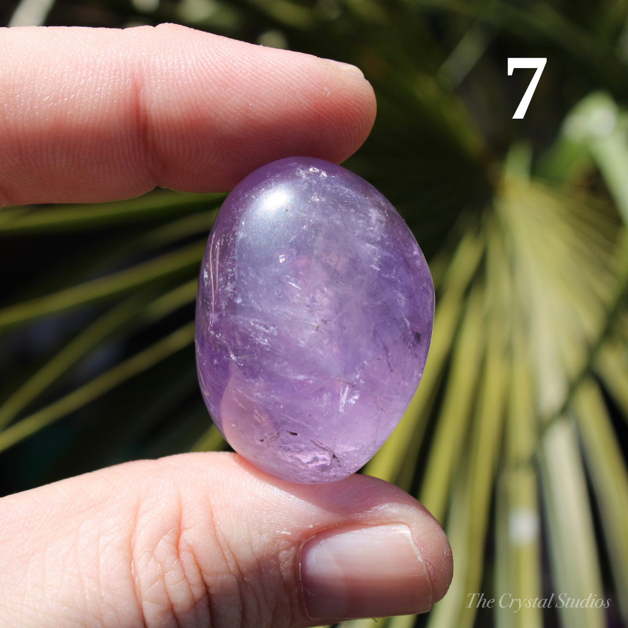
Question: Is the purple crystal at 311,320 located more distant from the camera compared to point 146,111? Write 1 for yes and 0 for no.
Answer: 0

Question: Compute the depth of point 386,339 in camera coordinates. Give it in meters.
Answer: Somewhere near 0.099 meters.

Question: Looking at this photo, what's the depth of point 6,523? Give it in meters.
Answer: Estimated at 0.100 meters.

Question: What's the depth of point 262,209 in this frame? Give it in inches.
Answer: Around 4.0 inches.

